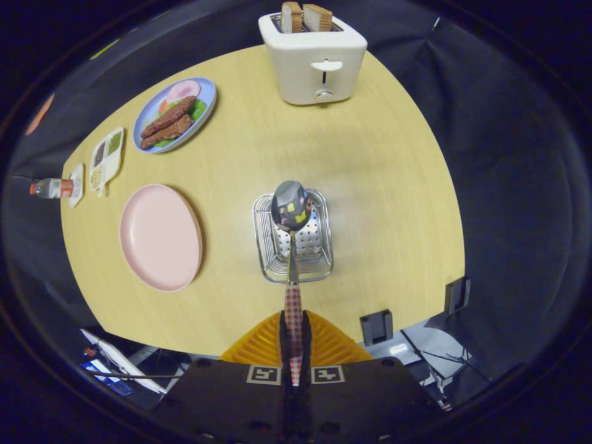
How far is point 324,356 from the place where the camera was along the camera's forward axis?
0.077 meters

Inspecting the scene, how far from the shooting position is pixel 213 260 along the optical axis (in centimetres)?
30.0

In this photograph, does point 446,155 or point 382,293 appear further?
point 446,155

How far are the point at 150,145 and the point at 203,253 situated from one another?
0.866 feet

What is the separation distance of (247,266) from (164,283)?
17.3 cm

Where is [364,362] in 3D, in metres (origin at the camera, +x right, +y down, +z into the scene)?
(0.029, 0.070, 0.060)

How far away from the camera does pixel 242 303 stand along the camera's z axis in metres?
0.295

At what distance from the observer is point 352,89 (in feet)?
0.793

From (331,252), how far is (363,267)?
60 millimetres

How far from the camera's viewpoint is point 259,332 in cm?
10.0

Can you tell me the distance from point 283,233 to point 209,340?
11.36 inches

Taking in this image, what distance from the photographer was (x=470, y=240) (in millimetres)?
296

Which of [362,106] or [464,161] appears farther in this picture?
[464,161]

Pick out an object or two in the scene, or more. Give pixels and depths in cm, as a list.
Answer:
- table (382, 185): 29.2 cm

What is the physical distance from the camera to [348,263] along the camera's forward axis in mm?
291

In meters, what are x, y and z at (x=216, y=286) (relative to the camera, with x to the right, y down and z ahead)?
(-0.134, 0.123, 0.297)

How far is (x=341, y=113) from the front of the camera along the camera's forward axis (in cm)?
29.0
